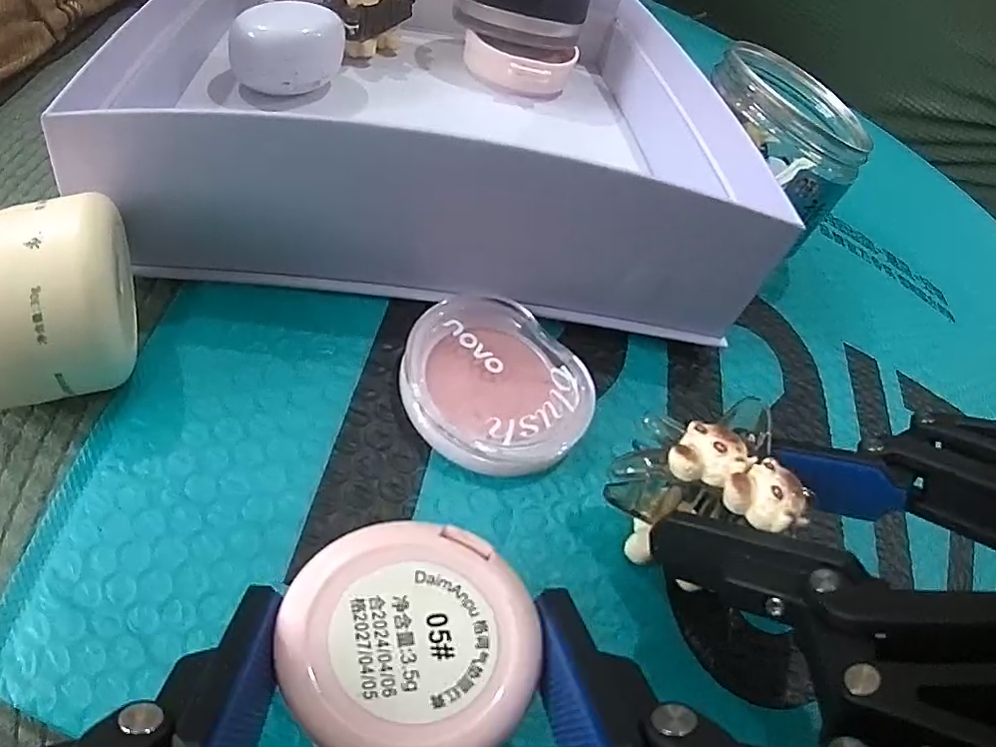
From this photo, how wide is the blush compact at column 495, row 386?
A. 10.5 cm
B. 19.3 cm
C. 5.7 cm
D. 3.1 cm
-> C
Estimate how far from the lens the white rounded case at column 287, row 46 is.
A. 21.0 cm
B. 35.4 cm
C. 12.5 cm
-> A
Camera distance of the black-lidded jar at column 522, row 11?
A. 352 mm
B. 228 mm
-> B
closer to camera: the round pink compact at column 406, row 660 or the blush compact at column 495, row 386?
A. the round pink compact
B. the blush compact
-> A
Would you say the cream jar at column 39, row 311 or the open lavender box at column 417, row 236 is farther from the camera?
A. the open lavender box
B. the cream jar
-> A
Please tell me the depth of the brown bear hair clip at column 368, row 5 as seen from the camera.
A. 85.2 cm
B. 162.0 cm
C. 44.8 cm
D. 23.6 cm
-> D
